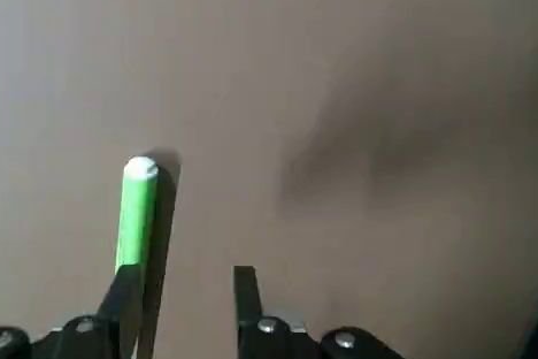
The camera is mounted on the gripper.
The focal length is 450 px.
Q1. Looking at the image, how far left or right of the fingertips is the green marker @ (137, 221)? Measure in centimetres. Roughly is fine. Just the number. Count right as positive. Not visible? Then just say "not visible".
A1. -3

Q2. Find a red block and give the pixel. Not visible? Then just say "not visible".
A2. not visible

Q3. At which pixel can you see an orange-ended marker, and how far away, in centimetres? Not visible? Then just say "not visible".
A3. not visible

